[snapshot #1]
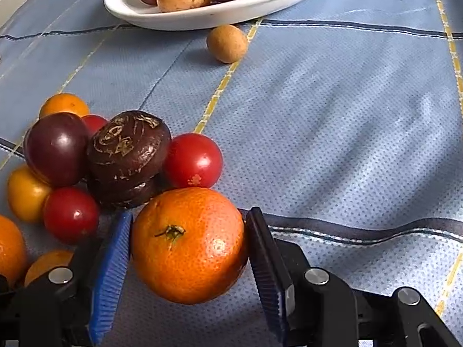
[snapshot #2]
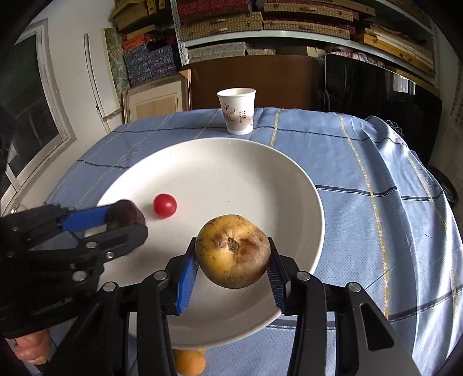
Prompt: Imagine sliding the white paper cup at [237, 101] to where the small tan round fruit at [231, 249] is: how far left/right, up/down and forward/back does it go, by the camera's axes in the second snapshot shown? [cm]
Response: left 0.8 cm, down 19.8 cm and back 19.0 cm

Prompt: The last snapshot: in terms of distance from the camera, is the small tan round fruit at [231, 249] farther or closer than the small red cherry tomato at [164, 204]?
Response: closer

